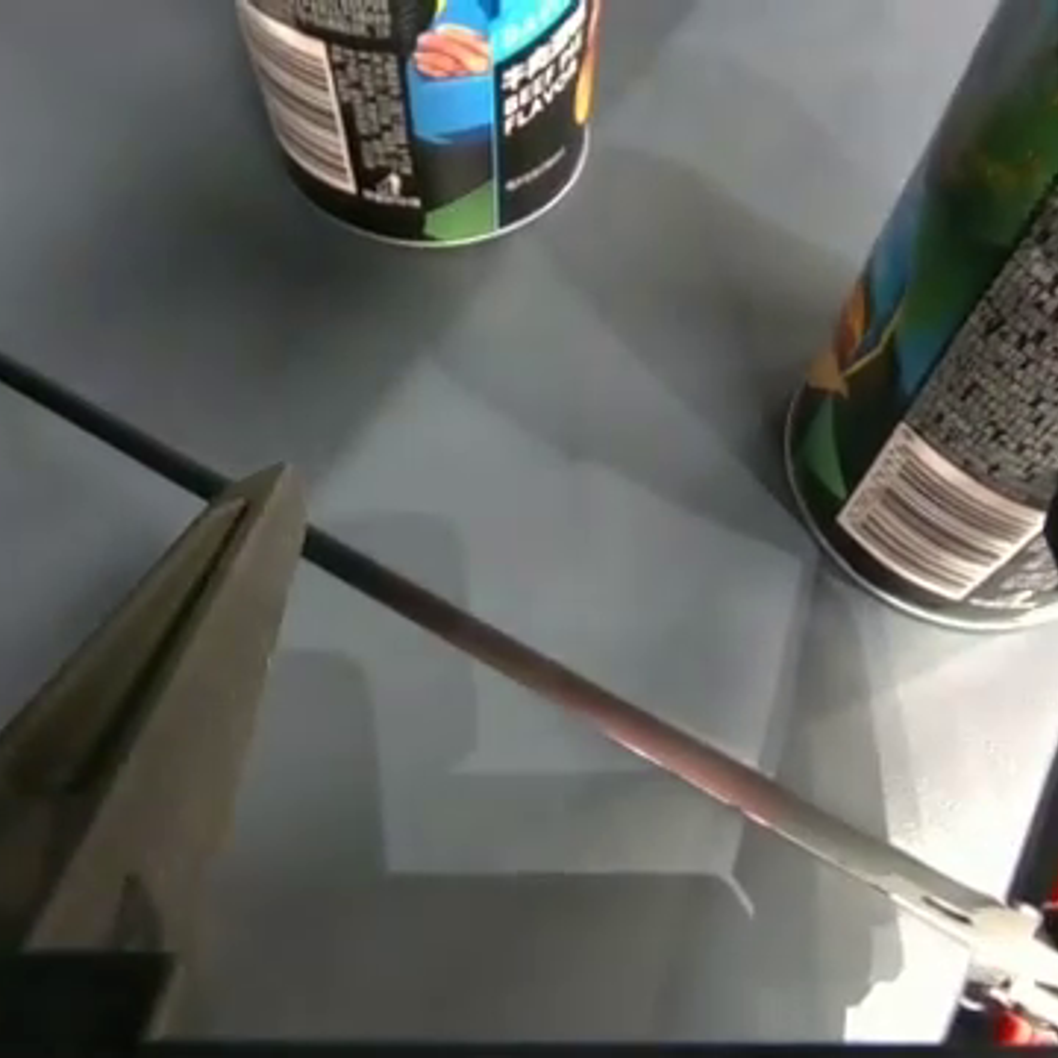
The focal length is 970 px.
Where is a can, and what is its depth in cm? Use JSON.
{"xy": [424, 92], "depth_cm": 16.7}
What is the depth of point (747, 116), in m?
0.221
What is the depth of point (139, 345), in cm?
18.7
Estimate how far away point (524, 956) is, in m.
0.147
